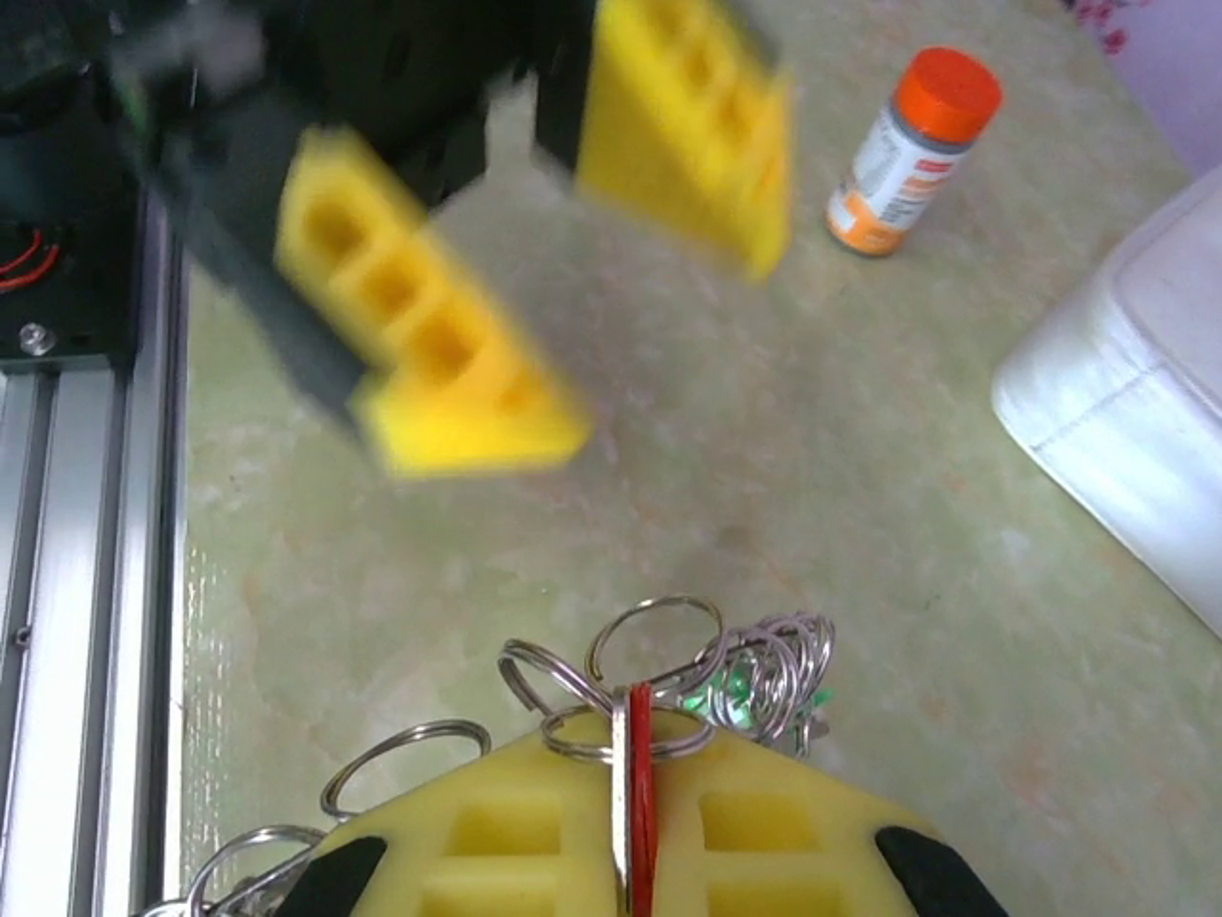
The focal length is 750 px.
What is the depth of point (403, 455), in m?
0.13
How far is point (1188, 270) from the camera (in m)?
0.37
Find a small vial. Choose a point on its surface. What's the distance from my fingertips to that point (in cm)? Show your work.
Where the fingertips would meet: at (630, 751), depth: about 9.3 cm
Small vial: at (948, 94), depth: about 37.2 cm
Ahead = object depth - fingertip depth = 37.2 - 9.3 = 27.9 cm
Right of the fingertips: about 16.6 cm
Down from the fingertips: about -22.1 cm
Total distance = sqrt(ahead^2 + right^2 + down^2) = sqrt(27.9^2 + 16.6^2 + (-22.1)^2) = 39.3 cm
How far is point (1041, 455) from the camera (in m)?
0.41
